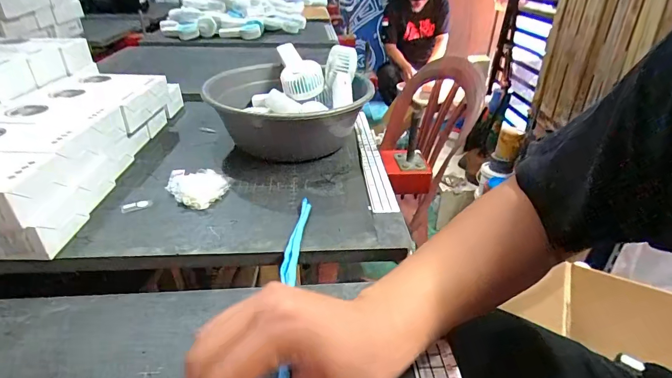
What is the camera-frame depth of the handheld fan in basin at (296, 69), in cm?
59.3
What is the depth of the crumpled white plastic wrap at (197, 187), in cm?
46.4
